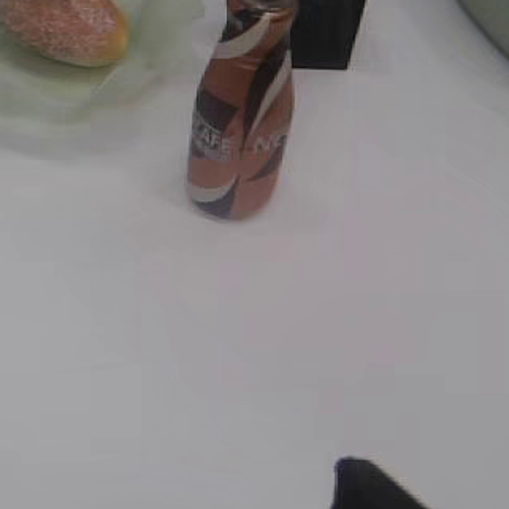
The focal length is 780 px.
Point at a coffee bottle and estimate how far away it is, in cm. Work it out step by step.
Position in the image: (244, 92)
Endpoints: (203, 77), (292, 94)
Apparent span = √((292 − 203)² + (94 − 77)²) = 91 px
Real span ≈ 5.0 cm
Depth = focal length × real span ÷ apparent span = 780 × 5.0 ÷ 91 = 42.9 cm
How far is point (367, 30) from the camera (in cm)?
64.1
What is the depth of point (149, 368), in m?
0.42
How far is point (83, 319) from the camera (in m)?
0.44
